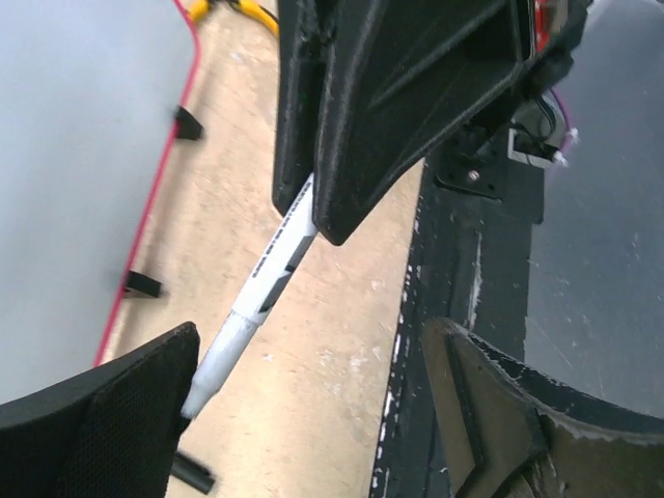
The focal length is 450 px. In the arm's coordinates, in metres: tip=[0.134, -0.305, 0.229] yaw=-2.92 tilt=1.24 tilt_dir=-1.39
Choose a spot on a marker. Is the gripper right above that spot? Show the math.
Marker: at (295, 236)
Going straight down, the gripper lands at: (295, 391)
Gap right in the image ≈ -0.010 m
Gap up in the image ≈ 0.016 m
Image right, in the arm's axes = (cos(yaw), sin(yaw)) = (cos(-2.92), sin(-2.92)) = (-0.976, -0.220)
Image up, in the arm's axes = (-sin(yaw), cos(yaw)) = (0.220, -0.976)
Move = gap right × image right + gap up × image up = -0.010 × (-0.976, -0.220) + 0.016 × (0.220, -0.976) = (0.013, -0.013) m
Goal = tip + move = (0.134, -0.305) + (0.013, -0.013) = (0.147, -0.318) m
Length of the move = √(0.013² + (-0.013)²) = 0.018 m
Lined up (within 0.02 m)? 0.018 < 0.02, so yes
